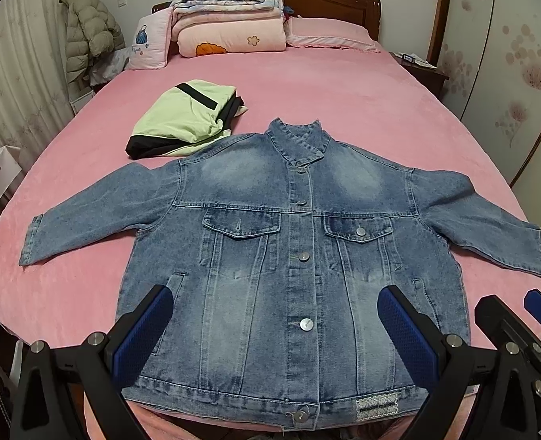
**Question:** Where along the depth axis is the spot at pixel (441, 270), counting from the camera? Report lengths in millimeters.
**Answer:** around 331 millimeters

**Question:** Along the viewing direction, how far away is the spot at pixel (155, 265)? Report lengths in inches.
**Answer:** around 13.9 inches

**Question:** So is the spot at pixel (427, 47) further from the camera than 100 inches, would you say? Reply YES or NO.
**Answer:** NO

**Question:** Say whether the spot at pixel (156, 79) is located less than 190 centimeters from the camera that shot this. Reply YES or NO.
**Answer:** YES

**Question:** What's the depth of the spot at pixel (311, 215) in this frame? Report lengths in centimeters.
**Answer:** around 41.4 centimeters

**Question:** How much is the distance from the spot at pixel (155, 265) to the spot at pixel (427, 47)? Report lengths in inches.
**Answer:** around 97.9 inches

